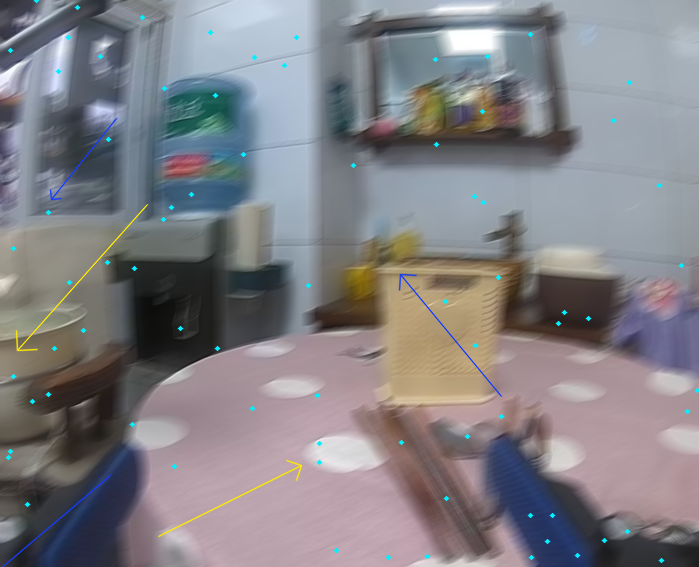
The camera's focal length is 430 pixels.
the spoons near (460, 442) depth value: 36.2 centimeters
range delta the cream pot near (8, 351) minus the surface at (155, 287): -63.1 centimeters
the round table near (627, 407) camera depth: 43.9 centimeters
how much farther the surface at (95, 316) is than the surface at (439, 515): 76.5 centimeters
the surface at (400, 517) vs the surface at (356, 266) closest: The surface at (400, 517)
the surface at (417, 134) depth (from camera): 140.8 centimeters
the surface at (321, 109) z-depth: 122.9 centimeters
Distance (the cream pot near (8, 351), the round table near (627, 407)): 83.1 centimeters
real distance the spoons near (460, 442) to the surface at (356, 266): 109.4 centimeters
